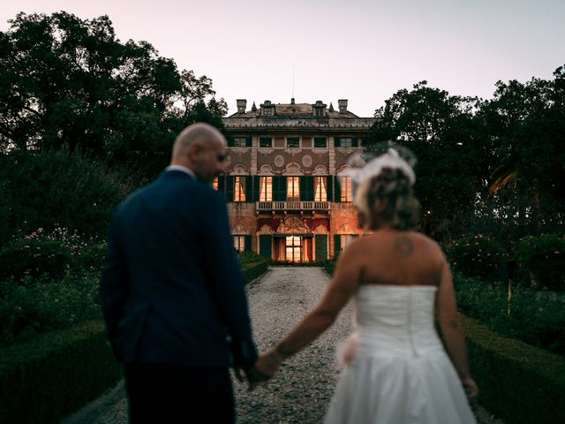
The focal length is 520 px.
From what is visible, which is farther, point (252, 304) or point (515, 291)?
point (252, 304)

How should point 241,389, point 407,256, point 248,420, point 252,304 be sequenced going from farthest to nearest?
1. point 252,304
2. point 241,389
3. point 248,420
4. point 407,256

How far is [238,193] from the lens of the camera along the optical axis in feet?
98.1

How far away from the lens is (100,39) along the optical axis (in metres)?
24.0

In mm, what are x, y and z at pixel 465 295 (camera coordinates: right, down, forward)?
(2740, 1248, 7711)

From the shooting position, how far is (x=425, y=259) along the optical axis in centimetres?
182

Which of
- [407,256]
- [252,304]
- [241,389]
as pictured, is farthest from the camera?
[252,304]

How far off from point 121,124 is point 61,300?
59.8ft

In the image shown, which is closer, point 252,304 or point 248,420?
point 248,420

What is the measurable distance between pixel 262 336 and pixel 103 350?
3097 mm

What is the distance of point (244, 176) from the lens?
29.9 metres

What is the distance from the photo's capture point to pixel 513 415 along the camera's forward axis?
3607 millimetres

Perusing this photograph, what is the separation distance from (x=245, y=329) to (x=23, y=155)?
63.4 feet

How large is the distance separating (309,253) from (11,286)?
23027mm

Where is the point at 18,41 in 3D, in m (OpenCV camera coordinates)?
(-11.54, -7.48, 22.58)

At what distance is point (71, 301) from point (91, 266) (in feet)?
22.1

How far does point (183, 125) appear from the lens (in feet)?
84.5

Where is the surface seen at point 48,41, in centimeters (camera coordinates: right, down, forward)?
(-1054, -771, 2327)

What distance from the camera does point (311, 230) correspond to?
29.7 m

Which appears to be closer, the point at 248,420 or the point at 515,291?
the point at 248,420

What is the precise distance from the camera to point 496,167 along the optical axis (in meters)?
23.5

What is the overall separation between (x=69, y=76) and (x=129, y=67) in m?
2.79

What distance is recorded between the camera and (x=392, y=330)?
6.09 ft
